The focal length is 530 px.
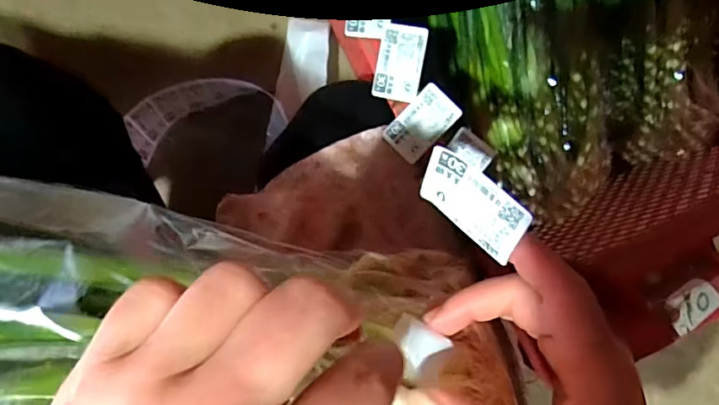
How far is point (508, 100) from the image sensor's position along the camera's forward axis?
0.575m

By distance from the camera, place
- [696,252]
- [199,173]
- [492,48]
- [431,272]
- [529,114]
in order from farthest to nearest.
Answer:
[199,173] > [529,114] > [492,48] > [696,252] > [431,272]

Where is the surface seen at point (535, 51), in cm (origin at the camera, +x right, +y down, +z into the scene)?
(18.8, -16.2, 56.3)

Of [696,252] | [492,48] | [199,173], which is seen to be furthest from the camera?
[199,173]

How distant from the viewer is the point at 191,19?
695 millimetres

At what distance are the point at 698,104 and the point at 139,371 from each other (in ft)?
2.244

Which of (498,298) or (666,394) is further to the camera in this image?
(666,394)

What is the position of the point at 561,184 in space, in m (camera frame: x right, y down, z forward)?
(0.232, -0.021, 0.605)

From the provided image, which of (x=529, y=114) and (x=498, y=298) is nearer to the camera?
(x=498, y=298)

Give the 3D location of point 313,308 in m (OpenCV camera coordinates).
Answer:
(-0.011, 0.026, 0.129)

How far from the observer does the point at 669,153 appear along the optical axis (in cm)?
61.6

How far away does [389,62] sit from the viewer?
0.363 meters

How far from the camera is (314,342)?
127 mm

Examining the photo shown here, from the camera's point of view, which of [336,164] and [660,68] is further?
[660,68]

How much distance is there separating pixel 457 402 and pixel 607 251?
30.6 centimetres

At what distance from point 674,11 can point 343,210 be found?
0.415 metres

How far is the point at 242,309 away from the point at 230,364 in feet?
0.043

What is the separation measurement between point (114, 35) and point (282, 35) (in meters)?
0.224

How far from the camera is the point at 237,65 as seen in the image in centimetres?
68.7

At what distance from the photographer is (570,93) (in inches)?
22.83

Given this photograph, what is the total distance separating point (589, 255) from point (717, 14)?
334mm

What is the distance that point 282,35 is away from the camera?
0.672 m

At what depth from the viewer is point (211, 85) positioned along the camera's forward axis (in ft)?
2.150
